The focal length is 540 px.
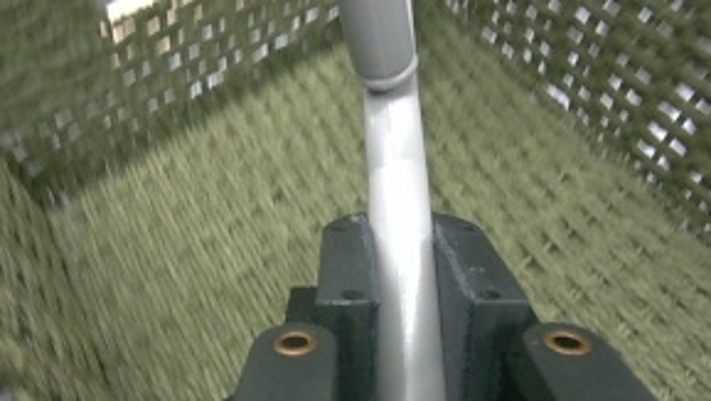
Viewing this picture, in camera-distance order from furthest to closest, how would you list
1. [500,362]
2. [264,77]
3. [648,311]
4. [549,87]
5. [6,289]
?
[264,77] → [549,87] → [648,311] → [6,289] → [500,362]

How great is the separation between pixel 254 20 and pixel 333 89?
0.185 ft

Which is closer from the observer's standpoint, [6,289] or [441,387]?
[441,387]

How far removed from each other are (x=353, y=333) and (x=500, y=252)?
6.61 inches

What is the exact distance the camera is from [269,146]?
0.281 m

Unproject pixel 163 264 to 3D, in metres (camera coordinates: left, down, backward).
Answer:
(0.091, 0.031, -0.252)

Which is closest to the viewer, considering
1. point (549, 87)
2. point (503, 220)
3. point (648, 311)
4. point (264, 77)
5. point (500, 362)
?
point (500, 362)

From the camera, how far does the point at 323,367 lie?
0.215ft

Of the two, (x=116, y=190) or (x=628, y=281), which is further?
(x=116, y=190)

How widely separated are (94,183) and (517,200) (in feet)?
0.710

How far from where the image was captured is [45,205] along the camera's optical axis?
275mm

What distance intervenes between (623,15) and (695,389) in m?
0.145

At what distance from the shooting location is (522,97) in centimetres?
27.2

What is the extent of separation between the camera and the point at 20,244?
0.219 metres

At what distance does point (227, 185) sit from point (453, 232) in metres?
0.188

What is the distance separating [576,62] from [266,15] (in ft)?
0.530

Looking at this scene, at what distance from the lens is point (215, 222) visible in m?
0.261

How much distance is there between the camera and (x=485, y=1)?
277 mm

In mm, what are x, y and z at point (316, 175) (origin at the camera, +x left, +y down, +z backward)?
(20, -12, -267)

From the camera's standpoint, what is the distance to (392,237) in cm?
10.5

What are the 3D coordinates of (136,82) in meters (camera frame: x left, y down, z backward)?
(0.113, -0.061, -0.277)

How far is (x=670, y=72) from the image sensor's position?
0.203 m

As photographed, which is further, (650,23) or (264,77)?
(264,77)
